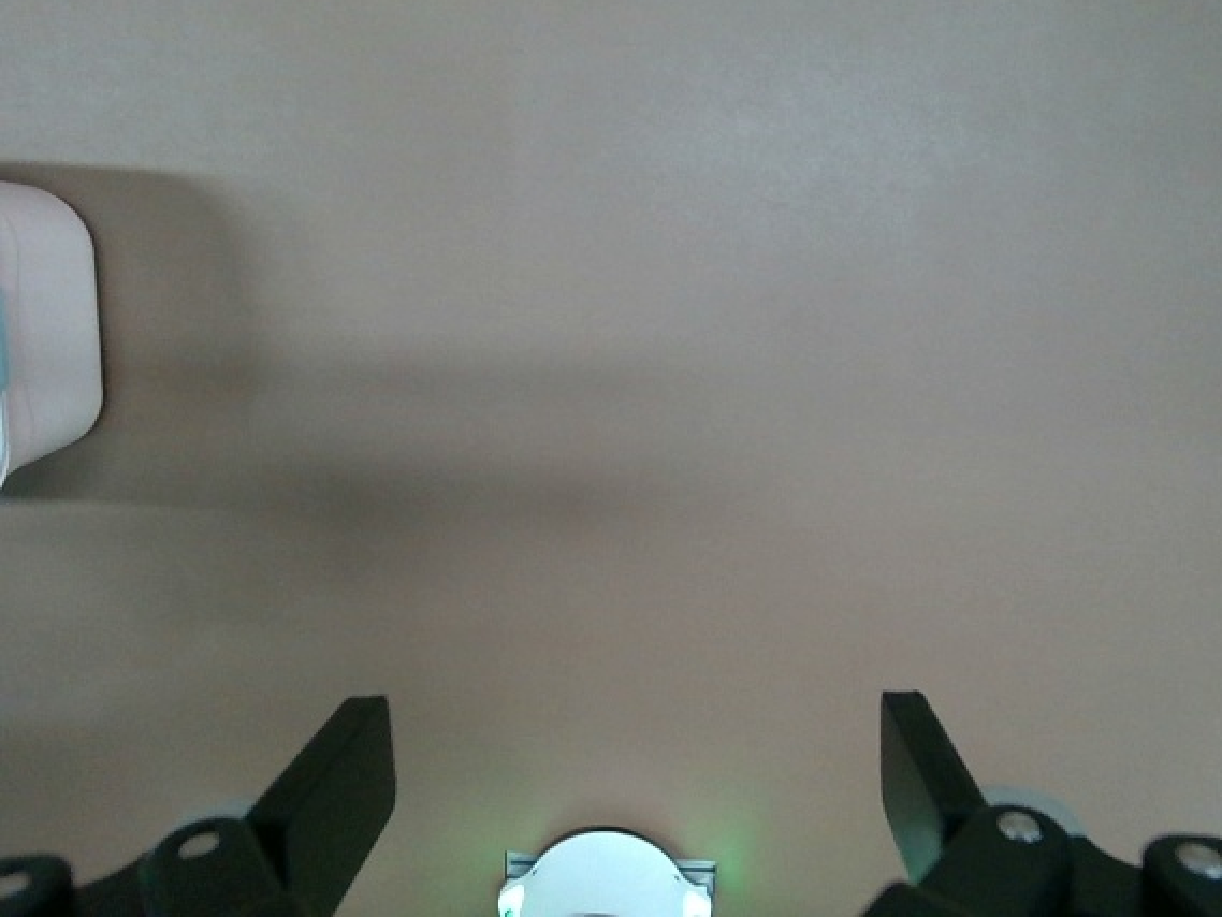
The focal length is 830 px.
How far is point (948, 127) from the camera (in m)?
0.608
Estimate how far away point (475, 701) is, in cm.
70.0
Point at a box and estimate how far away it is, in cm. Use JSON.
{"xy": [46, 329], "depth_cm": 55.2}
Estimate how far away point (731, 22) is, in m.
0.592
